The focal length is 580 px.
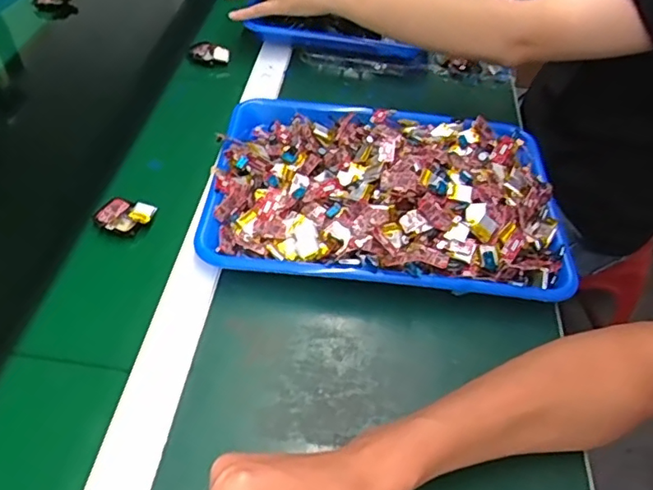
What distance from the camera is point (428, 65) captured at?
30.24 inches

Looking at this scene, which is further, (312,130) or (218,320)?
(312,130)

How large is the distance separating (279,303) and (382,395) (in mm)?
112

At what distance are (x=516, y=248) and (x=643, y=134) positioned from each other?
0.371 metres

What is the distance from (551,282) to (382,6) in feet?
1.259

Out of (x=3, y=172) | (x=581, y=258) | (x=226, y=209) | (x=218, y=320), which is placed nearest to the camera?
(x=218, y=320)

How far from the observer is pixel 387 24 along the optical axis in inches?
27.24

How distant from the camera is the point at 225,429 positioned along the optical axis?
0.409m

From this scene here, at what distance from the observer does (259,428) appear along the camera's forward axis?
41.4 centimetres

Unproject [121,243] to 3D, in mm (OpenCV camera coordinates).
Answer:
(-187, -1, 526)

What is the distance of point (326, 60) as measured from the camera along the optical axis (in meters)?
0.759

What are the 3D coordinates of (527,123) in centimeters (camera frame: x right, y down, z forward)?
(28.6, -17.3, 82.2)

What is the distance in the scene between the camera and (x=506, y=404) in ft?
1.202

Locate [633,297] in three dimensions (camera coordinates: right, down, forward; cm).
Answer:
(54.2, 9.2, 101.9)

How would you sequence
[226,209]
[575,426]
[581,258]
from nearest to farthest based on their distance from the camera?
[575,426]
[226,209]
[581,258]

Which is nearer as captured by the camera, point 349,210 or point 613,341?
point 613,341

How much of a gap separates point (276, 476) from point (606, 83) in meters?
0.657

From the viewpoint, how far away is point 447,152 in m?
0.565

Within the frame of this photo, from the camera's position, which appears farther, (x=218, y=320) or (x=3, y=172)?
(x=3, y=172)

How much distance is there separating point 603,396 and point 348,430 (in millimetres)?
173

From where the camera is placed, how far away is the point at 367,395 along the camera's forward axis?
434mm

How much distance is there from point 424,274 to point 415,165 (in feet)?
0.381

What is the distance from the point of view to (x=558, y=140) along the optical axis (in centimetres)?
83.3
